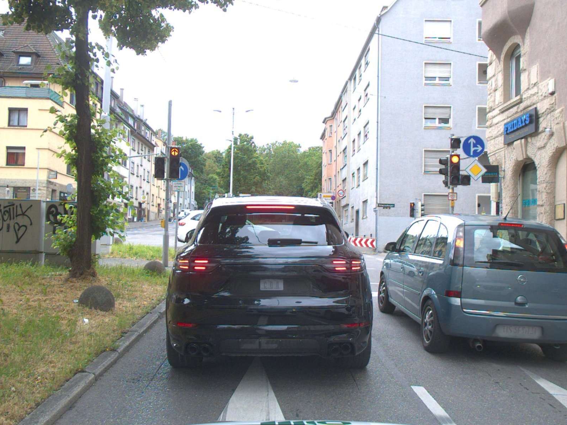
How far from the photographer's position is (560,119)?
45.0 ft

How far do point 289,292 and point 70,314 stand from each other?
3.73 metres

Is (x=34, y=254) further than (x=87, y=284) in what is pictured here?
Yes

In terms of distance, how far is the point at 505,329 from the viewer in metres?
6.15

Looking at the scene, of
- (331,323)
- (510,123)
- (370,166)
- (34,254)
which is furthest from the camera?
(370,166)

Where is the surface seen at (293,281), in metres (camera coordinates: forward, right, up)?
(4.90, 0.08, -0.56)

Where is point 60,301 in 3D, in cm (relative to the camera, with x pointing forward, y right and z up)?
(802, -314, -120)

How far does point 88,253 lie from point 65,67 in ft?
10.2

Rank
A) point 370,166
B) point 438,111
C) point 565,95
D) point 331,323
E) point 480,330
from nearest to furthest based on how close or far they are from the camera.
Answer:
1. point 331,323
2. point 480,330
3. point 565,95
4. point 438,111
5. point 370,166

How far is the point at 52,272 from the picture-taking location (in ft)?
33.2

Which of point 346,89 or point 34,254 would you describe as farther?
point 346,89

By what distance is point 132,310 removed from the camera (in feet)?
26.4

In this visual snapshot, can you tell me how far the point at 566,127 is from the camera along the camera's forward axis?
43.8 ft

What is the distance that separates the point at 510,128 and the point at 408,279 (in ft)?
33.4

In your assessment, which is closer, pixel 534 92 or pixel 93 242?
pixel 93 242

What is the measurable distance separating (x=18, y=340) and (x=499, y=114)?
50.4 ft

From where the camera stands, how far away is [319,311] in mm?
4927

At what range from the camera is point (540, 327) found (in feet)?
20.2

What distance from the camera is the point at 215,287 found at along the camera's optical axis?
4.89 meters

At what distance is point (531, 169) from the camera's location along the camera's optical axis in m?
16.2

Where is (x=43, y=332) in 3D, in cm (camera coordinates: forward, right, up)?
(600, -252, -120)

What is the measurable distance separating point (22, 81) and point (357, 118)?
1144 inches

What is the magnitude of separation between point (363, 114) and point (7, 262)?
113ft
